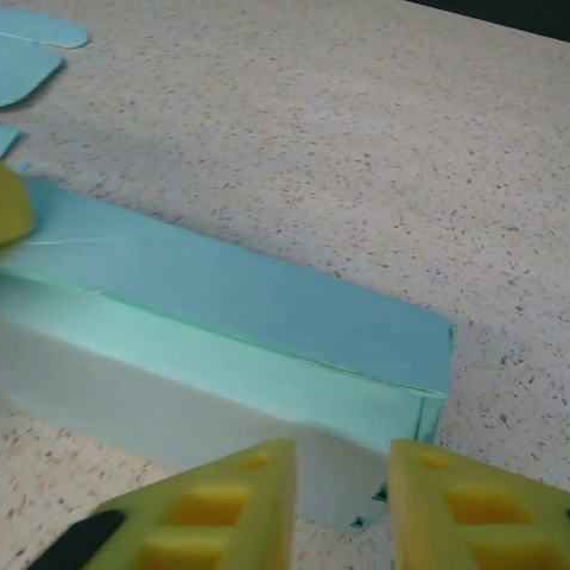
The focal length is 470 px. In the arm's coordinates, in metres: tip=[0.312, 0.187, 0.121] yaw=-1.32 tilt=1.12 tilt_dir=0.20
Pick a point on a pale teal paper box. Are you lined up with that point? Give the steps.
Pale teal paper box: at (182, 347)
Where the gripper would land if it went straight down: (309, 549)
Gap right in the picture ~ -0.039 m
Gap up in the picture ~ 0.029 m
Picture right, in the arm's axes = (cos(yaw), sin(yaw)) = (cos(-1.32), sin(-1.32)) = (0.248, -0.969)
Picture up, in the arm's axes = (-sin(yaw), cos(yaw)) = (0.969, 0.248)
Move = gap right * picture right + gap up * picture up = -0.039 * (0.248, -0.969) + 0.029 * (0.969, 0.248) = (0.018, 0.045) m
Goal = tip + move = (0.312, 0.187) + (0.018, 0.045) = (0.330, 0.232) m
Distance to move = sqrt(0.018**2 + 0.045**2) = 0.048 m
Lined up (within 0.02 m)? 0.048 >= 0.02, so no
